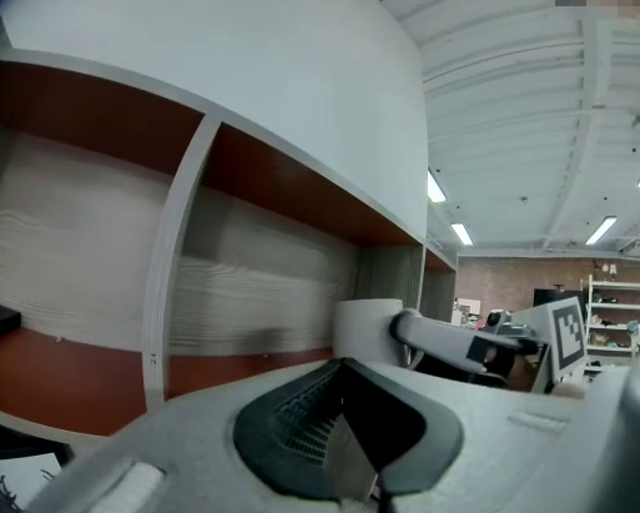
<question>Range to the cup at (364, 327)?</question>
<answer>16.0 centimetres or so.</answer>
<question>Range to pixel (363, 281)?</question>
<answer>36.1 centimetres or so.</answer>
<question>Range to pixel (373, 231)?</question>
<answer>27.1 centimetres or so.</answer>
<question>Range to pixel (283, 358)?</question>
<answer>24.6 centimetres or so.</answer>
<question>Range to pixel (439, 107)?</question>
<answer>132.4 centimetres or so.</answer>
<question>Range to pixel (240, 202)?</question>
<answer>23.8 centimetres or so.</answer>
